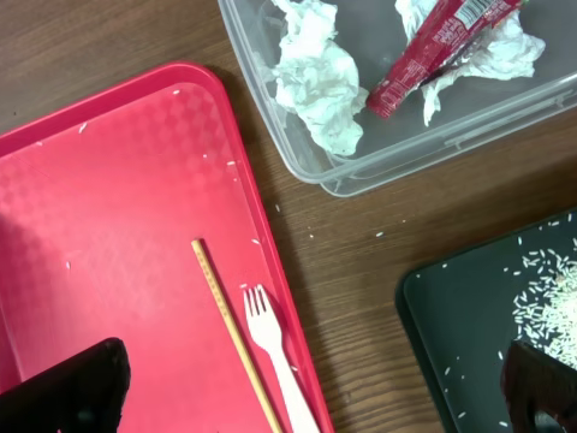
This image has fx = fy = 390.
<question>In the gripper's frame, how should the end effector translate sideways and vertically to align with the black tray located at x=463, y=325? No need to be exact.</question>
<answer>Move the gripper 0.12 m right and 0.14 m down.</answer>
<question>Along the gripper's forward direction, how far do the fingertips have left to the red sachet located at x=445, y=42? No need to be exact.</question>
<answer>It's 0.25 m.</answer>
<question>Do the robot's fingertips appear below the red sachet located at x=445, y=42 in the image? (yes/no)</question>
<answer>Yes.</answer>
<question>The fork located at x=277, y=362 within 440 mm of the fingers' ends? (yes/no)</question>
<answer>yes</answer>
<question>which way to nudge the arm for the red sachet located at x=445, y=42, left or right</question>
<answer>Right, judging by the image.</answer>
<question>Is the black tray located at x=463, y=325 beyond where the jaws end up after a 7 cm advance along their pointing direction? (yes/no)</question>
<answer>yes</answer>
